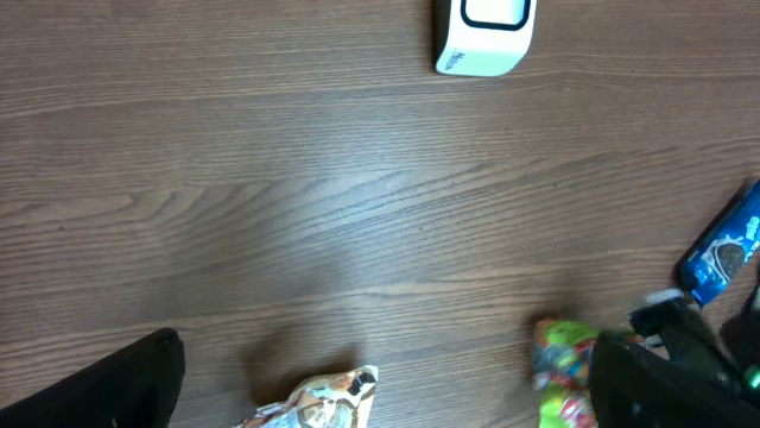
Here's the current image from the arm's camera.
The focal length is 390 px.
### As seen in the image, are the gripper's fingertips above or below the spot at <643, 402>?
In the image, the gripper's fingertips are above the spot at <643, 402>.

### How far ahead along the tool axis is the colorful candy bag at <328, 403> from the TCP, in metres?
The approach depth from the fingertips to the colorful candy bag at <328, 403> is about 0.162 metres.

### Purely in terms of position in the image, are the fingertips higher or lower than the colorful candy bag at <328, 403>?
In the image, the fingertips appear higher than the colorful candy bag at <328, 403>.

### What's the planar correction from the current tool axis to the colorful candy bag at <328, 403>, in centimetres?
The alignment correction needed for the colorful candy bag at <328, 403> in the gripper's frame is 4.8 centimetres left and 22.9 centimetres down.

